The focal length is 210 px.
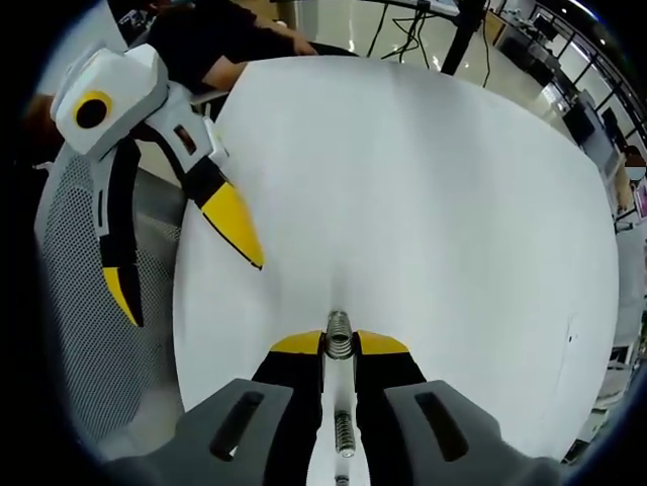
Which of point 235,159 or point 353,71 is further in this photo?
point 353,71

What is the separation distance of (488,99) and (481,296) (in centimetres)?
36.7

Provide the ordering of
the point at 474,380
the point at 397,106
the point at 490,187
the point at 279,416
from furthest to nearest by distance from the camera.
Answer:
the point at 397,106 → the point at 490,187 → the point at 474,380 → the point at 279,416

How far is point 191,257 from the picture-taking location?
187 millimetres

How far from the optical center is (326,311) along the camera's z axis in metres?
0.17

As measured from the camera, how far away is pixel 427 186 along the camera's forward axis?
0.673 ft

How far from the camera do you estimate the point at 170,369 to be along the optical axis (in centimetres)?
19.3

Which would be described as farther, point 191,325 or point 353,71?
point 353,71

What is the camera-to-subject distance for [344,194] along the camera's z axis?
20.2 cm

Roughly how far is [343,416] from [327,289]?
4.94 inches

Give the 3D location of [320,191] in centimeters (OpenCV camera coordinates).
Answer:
(-0.9, -4.6, 20.3)

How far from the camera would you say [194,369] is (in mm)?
157

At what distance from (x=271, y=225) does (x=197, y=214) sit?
0.296ft

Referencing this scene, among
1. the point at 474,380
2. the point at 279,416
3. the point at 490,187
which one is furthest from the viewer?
the point at 490,187

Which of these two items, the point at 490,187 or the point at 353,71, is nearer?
the point at 490,187

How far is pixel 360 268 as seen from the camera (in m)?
0.18

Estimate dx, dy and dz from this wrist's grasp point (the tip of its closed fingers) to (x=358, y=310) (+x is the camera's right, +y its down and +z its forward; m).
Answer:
(0.020, -0.002, 0.049)

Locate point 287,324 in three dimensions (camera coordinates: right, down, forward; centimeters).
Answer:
(-3.7, 7.3, 17.2)

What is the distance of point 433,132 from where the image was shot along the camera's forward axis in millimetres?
225

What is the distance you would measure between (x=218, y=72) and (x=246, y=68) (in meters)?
0.23

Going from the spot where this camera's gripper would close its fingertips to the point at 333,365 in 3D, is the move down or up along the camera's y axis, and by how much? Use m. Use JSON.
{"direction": "down", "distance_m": 0.046}

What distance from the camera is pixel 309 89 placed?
24.4 cm

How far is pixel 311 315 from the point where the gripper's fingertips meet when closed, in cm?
5.2

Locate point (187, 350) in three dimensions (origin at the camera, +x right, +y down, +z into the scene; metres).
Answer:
(-0.148, 0.114, 0.162)

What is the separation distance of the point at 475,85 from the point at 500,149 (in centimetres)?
17.7

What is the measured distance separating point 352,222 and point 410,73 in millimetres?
296

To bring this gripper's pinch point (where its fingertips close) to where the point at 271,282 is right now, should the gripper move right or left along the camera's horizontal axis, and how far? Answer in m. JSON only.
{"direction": "left", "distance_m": 0.056}
